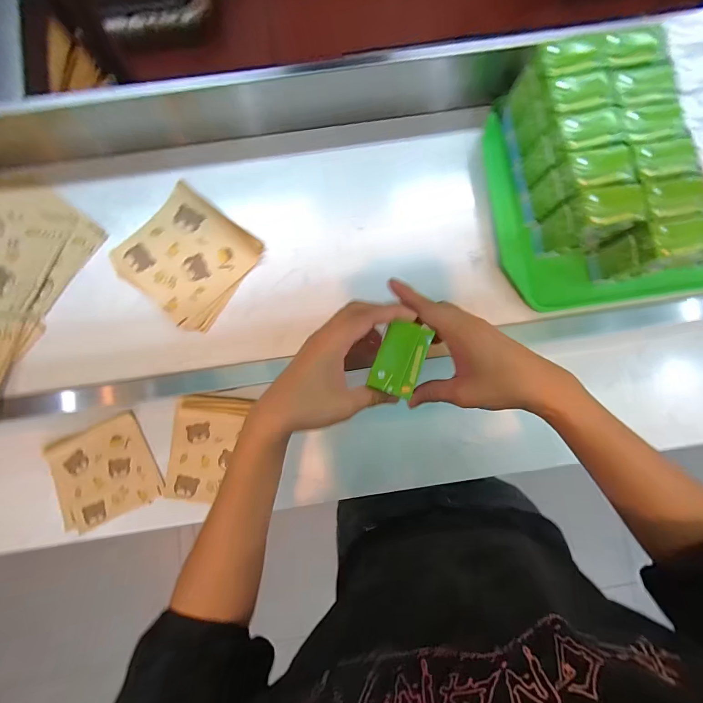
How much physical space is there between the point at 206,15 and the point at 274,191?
4.188 ft

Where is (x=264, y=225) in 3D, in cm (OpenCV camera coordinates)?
(-11.4, -16.5, 48.0)

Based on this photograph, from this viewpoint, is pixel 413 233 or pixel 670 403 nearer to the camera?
pixel 413 233

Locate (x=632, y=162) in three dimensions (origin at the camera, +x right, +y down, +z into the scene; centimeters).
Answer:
(29.1, -19.6, 37.9)

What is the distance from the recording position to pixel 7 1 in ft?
1.611

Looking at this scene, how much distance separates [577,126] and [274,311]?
1.317ft

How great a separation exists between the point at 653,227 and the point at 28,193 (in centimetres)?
76.8

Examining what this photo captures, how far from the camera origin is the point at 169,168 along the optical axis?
55.9 centimetres

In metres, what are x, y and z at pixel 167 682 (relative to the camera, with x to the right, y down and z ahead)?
(-0.139, 0.250, 0.276)

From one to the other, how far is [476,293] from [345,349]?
10.53 inches

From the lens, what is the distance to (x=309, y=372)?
1.022 ft

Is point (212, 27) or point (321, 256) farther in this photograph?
point (212, 27)

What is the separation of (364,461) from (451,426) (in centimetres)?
15.2

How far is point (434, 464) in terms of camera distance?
0.586 m

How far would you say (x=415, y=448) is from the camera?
1.942ft

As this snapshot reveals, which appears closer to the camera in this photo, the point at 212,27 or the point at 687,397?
the point at 687,397

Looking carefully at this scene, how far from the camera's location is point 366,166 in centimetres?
49.9

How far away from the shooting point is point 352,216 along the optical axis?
1.624 feet

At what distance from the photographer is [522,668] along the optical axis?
21.6 centimetres

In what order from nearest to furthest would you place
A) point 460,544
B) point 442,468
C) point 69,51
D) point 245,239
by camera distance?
point 460,544
point 245,239
point 442,468
point 69,51

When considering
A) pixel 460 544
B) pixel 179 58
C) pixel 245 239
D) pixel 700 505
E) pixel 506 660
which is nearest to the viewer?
pixel 506 660

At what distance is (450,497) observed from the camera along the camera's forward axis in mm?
598

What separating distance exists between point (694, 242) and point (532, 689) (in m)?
0.430
